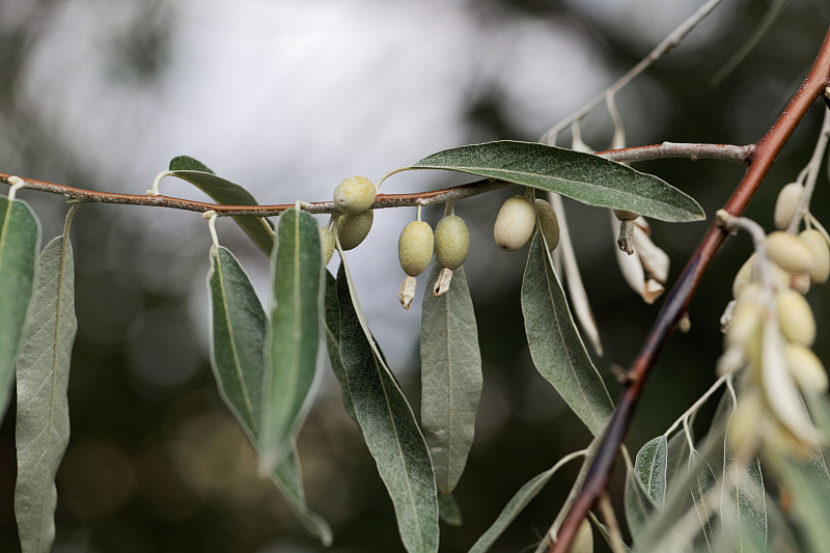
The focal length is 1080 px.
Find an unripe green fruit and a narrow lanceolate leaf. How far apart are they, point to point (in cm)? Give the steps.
Unripe green fruit: pixel (415, 247), depth ≈ 22.0 cm
Narrow lanceolate leaf: pixel (570, 177), depth ≈ 21.4 cm
Gap across the image ≈ 3.4 cm
Depth gap = 22.0 - 21.4 = 0.6 cm
Straight-line distance = sqrt(gap across the image^2 + depth gap^2) = sqrt(3.4^2 + 0.6^2) = 3.5 cm
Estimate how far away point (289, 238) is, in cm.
19.9
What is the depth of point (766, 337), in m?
0.159
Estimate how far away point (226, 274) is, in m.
0.212
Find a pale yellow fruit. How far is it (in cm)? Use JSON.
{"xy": [515, 223], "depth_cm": 22.3}
